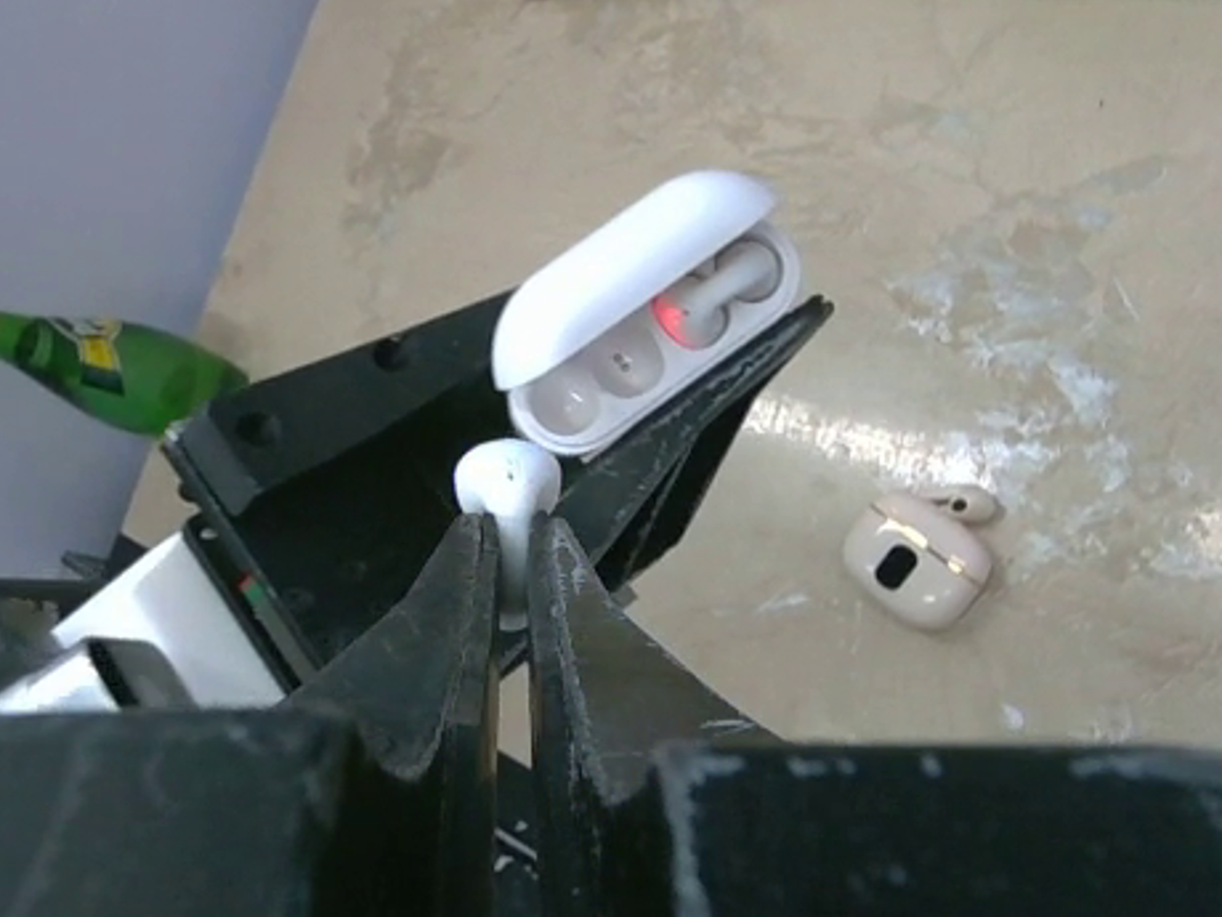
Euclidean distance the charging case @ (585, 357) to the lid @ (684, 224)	34 millimetres.
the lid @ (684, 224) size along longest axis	59 millimetres.
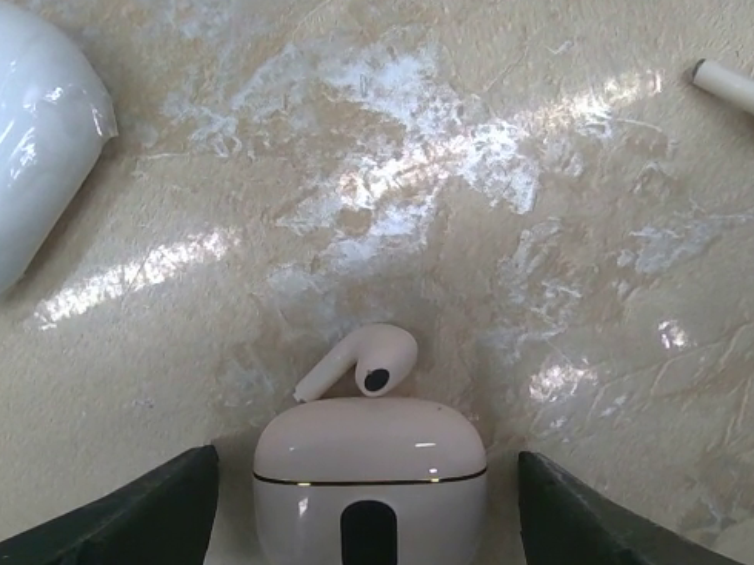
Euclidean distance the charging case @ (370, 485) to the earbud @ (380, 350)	30 millimetres.
